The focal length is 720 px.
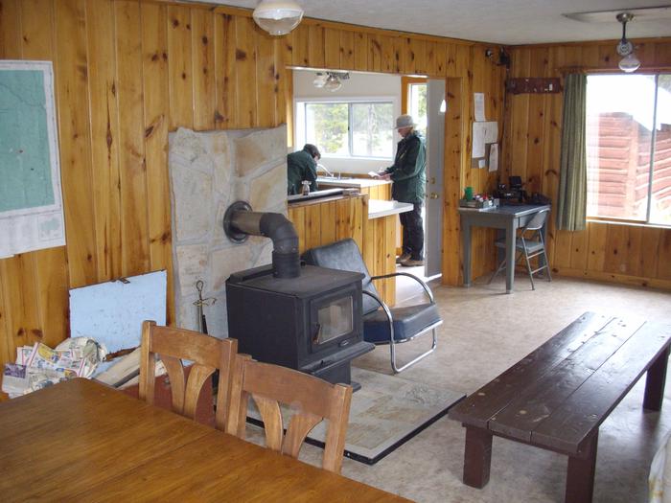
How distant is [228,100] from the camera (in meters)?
3.94

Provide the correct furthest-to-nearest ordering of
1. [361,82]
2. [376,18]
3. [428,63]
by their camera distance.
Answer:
[361,82] → [428,63] → [376,18]

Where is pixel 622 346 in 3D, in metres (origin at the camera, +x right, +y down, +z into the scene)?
(1.45, 0.48, 3.64)

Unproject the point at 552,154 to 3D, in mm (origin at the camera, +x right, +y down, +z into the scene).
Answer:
(2026, -903, 6727)

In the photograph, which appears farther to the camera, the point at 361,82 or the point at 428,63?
the point at 361,82

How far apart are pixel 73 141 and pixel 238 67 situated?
113 cm

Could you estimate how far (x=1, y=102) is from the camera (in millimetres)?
2924

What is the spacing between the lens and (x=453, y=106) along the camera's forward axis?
243 inches

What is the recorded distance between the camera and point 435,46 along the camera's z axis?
5.67 meters

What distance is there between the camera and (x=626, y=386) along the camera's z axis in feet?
10.3

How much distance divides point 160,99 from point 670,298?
455cm

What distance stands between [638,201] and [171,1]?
4619 mm

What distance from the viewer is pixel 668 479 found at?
219 centimetres

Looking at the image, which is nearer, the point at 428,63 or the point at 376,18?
the point at 376,18

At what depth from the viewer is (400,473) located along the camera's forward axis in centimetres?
322

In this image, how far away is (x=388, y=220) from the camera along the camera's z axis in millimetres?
5602

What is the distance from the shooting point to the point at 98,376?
10.3 ft

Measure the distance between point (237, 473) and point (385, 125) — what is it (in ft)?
24.7

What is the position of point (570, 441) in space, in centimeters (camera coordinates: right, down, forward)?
(86, 70, 264)

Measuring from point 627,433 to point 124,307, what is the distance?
256 centimetres

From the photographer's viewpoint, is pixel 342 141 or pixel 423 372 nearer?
pixel 423 372

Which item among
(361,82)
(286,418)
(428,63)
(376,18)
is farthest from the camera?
(361,82)

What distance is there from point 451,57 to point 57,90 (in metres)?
3.61
